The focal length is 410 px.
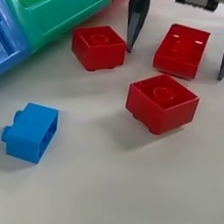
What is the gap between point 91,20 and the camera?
35.7cm

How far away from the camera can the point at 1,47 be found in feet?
0.79

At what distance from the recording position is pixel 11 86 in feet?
0.89

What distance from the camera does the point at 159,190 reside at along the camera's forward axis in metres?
0.22

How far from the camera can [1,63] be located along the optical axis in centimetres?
23.3

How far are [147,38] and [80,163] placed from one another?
16.9 cm

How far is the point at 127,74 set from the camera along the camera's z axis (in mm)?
308

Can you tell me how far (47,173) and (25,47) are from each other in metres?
0.09

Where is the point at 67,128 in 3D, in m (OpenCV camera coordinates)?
(-0.028, 0.010, 0.247)

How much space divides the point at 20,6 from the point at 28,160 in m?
0.10

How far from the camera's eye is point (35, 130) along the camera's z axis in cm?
21.8

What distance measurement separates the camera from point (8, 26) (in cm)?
24.6

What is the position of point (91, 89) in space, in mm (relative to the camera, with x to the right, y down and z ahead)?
(-15, -16, 285)

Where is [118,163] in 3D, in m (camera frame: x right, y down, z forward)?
(0.003, 0.028, 0.231)

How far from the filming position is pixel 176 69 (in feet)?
1.01

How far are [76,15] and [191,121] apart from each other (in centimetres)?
11.6

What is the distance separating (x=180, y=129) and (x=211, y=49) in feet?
0.41
